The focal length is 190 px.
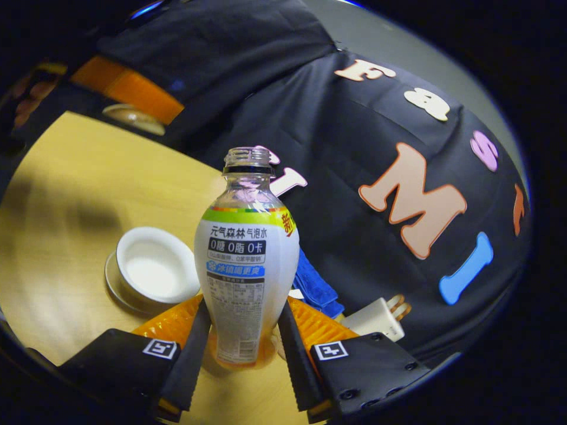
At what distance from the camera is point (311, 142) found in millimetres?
792

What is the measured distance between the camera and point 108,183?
0.750 feet

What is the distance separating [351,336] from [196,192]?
19.88 inches

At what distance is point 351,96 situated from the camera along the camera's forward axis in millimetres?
728

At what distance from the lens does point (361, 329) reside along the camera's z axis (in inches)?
14.21

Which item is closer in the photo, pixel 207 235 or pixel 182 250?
pixel 207 235

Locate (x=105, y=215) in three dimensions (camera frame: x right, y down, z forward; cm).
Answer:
(-25.1, 0.3, 18.1)

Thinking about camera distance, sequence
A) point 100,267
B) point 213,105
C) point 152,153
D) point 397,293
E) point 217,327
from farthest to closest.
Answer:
point 213,105
point 397,293
point 152,153
point 100,267
point 217,327

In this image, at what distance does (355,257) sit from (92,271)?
72.5 centimetres

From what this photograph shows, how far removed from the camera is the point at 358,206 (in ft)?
2.215

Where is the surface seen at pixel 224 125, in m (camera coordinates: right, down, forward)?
(-0.294, -0.532, 0.876)

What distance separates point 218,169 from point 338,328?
0.980 meters

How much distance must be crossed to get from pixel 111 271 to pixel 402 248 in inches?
30.17

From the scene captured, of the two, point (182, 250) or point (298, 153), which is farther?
point (298, 153)

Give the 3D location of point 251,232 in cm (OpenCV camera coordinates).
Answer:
(-1.5, 1.1, 8.8)

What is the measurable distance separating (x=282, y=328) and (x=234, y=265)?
6.5cm

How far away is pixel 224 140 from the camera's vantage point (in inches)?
35.39

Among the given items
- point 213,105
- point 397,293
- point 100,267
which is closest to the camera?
point 100,267

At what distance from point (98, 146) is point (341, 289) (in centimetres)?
92.3

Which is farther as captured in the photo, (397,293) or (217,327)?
(397,293)

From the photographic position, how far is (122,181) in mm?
264

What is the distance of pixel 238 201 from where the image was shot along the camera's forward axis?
0.098 metres

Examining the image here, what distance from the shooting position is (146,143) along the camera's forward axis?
494mm
